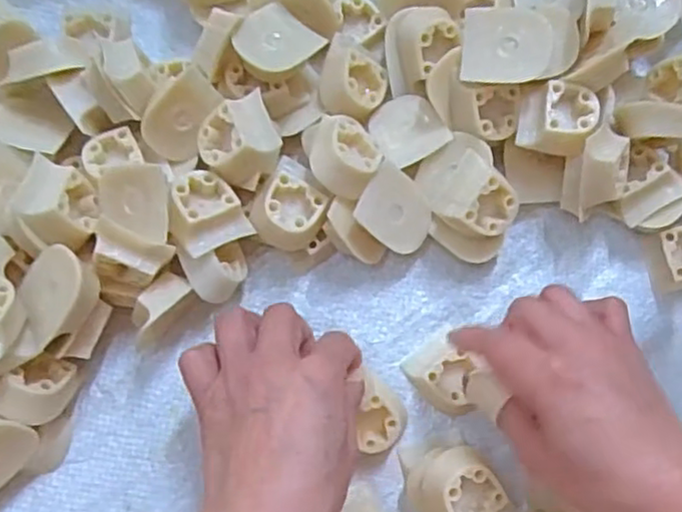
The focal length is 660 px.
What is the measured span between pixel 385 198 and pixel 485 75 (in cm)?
8.4

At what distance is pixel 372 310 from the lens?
0.39m

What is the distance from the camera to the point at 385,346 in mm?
379

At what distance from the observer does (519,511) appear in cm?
36.4

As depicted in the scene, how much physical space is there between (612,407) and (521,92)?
186 millimetres

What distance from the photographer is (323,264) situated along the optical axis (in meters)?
0.39

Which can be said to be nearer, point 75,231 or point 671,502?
point 671,502

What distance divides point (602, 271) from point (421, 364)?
0.406 feet

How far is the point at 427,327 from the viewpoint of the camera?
1.252 feet

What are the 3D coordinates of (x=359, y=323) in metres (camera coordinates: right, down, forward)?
(0.011, 0.040, 0.385)

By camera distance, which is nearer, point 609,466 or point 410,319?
point 609,466

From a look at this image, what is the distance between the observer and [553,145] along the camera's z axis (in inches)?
13.99

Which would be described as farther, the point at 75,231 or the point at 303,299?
the point at 303,299

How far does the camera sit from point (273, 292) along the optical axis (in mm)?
387

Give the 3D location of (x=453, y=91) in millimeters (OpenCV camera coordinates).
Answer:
(63, -91, 372)

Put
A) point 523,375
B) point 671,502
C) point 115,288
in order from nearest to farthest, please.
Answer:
point 671,502 → point 523,375 → point 115,288

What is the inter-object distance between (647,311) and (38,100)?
377mm

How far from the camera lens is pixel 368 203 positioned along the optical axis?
35.8cm

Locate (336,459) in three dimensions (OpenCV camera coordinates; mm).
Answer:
(-1, 89, 283)

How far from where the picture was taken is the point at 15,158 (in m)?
0.37

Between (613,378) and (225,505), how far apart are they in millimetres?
172

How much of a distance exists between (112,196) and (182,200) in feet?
0.12

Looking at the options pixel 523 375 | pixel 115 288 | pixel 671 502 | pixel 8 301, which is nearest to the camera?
pixel 671 502
